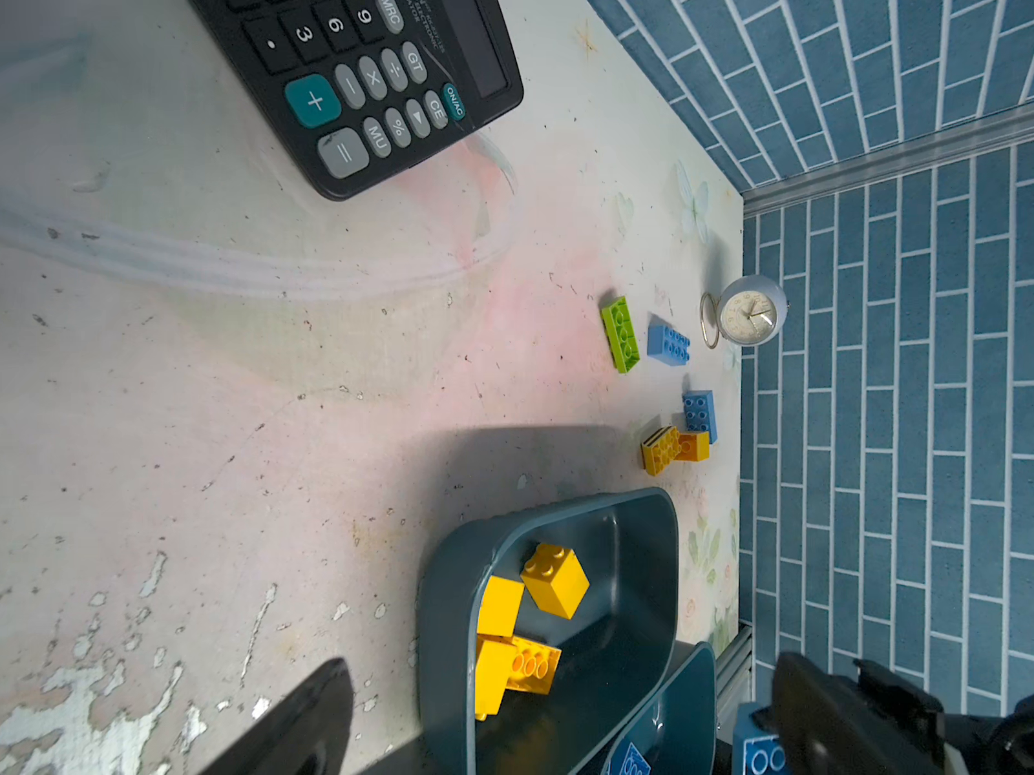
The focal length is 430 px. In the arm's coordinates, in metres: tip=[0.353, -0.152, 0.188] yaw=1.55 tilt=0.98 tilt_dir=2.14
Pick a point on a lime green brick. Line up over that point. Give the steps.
Lime green brick: at (618, 324)
Where the gripper would land: (261, 541)
Error right in the picture ≈ 0.291 m
Error up in the picture ≈ 0.141 m
Picture right, in the arm's axes = (cos(yaw), sin(yaw)) = (cos(1.55), sin(1.55)) = (0.021, 1.000)
Picture up, in the arm's axes = (-sin(yaw), cos(yaw)) = (-1.000, 0.021)
Move = error right · picture right + error up · picture up = 0.291 · (0.021, 1.000) + 0.141 · (-1.000, 0.021) = (-0.135, 0.294) m
Target = tip + move = (0.353, -0.152) + (-0.135, 0.294) = (0.218, 0.142) m
Distance to move = √((-0.135)² + 0.294²) = 0.324 m
Lined up already (within 0.02 m)? 0.324 ≥ 0.02, so no
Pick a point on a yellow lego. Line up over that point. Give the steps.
Yellow lego: at (553, 574)
Where the gripper would land: (261, 541)
Error right in the picture ≈ 0.174 m
Error up in the picture ≈ -0.051 m
Picture right, in the arm's axes = (cos(yaw), sin(yaw)) = (cos(1.55), sin(1.55)) = (0.021, 1.000)
Picture up, in the arm's axes = (-sin(yaw), cos(yaw)) = (-1.000, 0.021)
Move = error right · picture right + error up · picture up = 0.174 · (0.021, 1.000) + (-0.051) · (-1.000, 0.021) = (0.055, 0.173) m
Target = tip + move = (0.353, -0.152) + (0.055, 0.173) = (0.408, 0.021) m
Distance to move = √(0.055² + 0.173²) = 0.182 m
Lined up already (within 0.02 m)? 0.182 ≥ 0.02, so no
